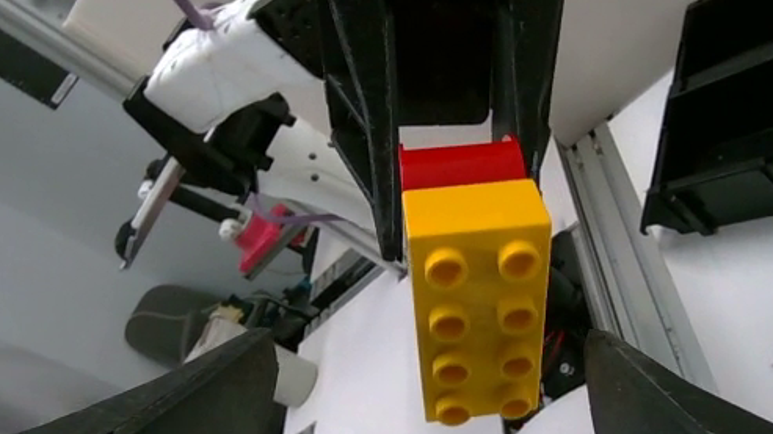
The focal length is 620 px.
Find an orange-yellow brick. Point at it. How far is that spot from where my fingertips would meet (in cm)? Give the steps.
Where the fingertips would meet: at (428, 341), depth ≈ 14.9 cm
Orange-yellow brick: at (479, 238), depth ≈ 13.2 cm
Ahead = object depth - fingertip depth = 13.2 - 14.9 = -1.7 cm
Right of the fingertips ≈ 1.1 cm
Down from the fingertips ≈ -2.4 cm
Total distance = sqrt(ahead^2 + right^2 + down^2) = sqrt((-1.7)^2 + 1.1^2 + (-2.4)^2) = 3.1 cm
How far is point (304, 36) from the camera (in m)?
0.338
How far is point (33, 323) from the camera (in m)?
2.448
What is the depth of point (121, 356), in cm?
263.5
